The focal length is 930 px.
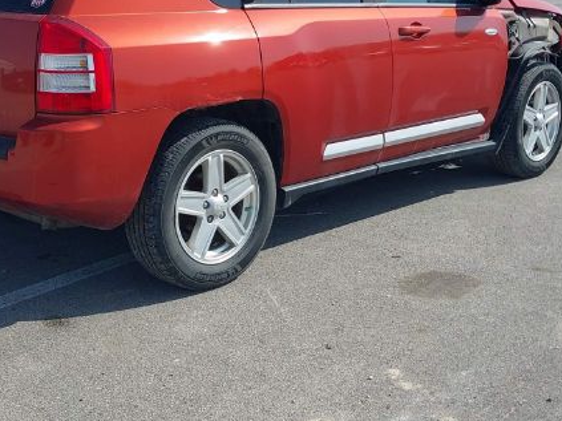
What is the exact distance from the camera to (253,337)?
4.02 meters

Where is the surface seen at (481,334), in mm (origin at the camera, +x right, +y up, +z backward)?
(845, -521, -4138)

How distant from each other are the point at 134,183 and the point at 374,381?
132 cm

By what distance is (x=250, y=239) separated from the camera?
15.3ft

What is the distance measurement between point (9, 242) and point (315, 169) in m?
1.75

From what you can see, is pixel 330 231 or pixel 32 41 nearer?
pixel 32 41

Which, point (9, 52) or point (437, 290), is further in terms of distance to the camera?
point (437, 290)

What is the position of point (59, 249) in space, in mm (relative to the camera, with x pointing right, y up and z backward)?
(-1218, -215, -5057)

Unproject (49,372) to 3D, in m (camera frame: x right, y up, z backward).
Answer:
(-0.91, -0.64, -3.65)

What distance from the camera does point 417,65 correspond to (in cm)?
540

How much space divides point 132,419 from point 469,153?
338 cm

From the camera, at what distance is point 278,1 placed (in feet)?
15.3

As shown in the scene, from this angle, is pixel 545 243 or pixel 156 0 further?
pixel 545 243

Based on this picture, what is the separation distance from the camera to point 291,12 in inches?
184

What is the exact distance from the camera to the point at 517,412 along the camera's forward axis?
3.50 metres

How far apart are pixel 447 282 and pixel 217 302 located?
3.80 feet

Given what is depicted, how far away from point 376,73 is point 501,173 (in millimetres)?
1948

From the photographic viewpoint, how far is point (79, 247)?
5096 millimetres

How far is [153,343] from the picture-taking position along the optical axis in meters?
3.94

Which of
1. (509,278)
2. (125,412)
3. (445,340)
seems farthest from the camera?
(509,278)

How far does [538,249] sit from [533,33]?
1932 millimetres

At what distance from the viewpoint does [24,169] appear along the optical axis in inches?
153

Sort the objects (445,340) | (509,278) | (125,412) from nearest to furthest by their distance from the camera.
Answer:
(125,412) < (445,340) < (509,278)
